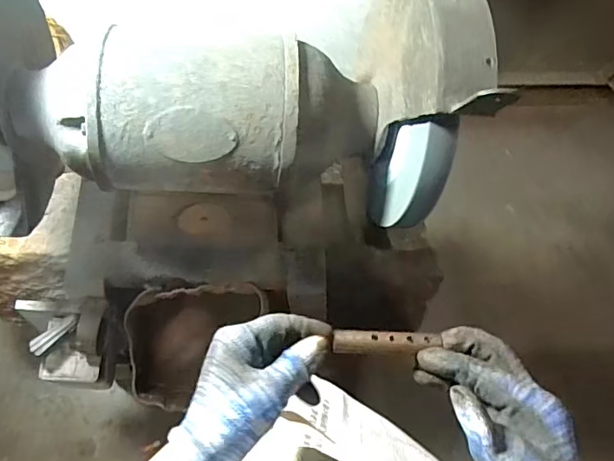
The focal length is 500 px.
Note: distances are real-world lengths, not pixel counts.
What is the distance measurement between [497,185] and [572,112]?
39.6cm

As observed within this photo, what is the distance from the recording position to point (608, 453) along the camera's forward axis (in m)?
1.413

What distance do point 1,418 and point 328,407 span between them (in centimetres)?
107.4

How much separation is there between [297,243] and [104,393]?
0.904 meters

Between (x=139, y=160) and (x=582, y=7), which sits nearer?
(x=139, y=160)

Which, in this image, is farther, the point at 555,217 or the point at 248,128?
the point at 555,217

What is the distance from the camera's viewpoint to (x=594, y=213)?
1.777 m

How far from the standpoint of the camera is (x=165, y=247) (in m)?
0.612

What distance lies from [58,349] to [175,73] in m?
0.439

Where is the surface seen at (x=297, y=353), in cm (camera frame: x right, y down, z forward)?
(-0.9, 8.6, 35.4)

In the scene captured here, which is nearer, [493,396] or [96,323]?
[493,396]

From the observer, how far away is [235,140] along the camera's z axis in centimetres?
42.6

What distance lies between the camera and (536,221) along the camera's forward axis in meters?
1.683

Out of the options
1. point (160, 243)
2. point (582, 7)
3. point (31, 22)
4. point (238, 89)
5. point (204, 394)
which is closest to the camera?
point (204, 394)

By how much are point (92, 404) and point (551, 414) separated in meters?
1.224

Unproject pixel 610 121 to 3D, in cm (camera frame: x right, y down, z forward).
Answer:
(98.4, -36.5, 179.8)

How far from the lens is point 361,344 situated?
1.231ft

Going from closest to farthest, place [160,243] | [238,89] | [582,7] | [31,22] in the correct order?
[238,89]
[31,22]
[160,243]
[582,7]

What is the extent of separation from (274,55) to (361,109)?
0.099 metres

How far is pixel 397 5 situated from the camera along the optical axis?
0.468 meters

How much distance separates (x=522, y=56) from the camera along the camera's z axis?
6.194ft

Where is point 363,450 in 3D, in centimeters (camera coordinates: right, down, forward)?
(5.7, 23.8, 56.6)

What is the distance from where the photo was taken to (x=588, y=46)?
1.770m
